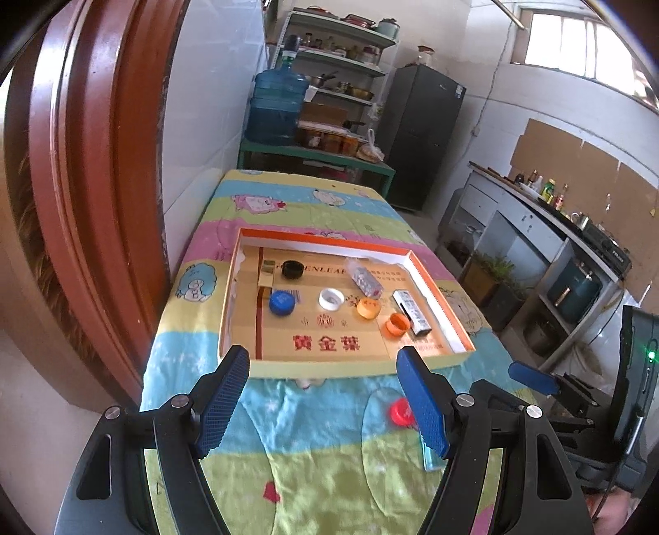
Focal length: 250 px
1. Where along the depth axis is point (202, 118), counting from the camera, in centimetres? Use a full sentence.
In this image, the depth of point (202, 118) is roughly 33.6 centimetres.
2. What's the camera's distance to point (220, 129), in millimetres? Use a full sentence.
Point (220, 129) lies at roughly 502 millimetres from the camera.
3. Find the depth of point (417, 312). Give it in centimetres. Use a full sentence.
The estimated depth of point (417, 312) from the camera is 34.1 centimetres.
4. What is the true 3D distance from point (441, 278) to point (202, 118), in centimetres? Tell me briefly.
Straight-line distance, point (441, 278) to point (202, 118): 53.8 centimetres.
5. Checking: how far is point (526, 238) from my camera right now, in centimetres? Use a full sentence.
The range from the camera to point (526, 238) is 127.9 centimetres.
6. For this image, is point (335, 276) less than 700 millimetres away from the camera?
Yes
